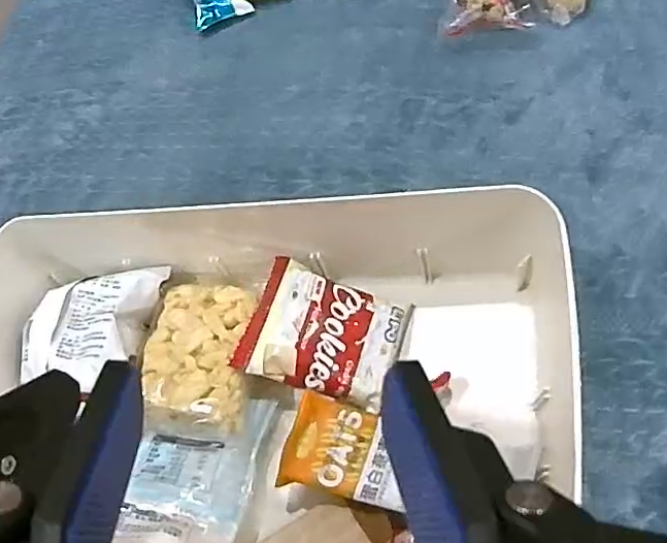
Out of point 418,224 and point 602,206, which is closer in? Point 418,224 is in front.
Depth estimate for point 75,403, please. The depth is 15.4 centimetres.
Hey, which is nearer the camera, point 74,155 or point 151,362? Point 151,362 is closest.
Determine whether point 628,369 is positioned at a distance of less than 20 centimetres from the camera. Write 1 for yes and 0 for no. 0
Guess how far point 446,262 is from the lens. I'd estimate 33.5 centimetres.
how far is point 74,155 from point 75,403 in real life About 35.8 centimetres.
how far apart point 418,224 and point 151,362 About 15.8 centimetres apart.
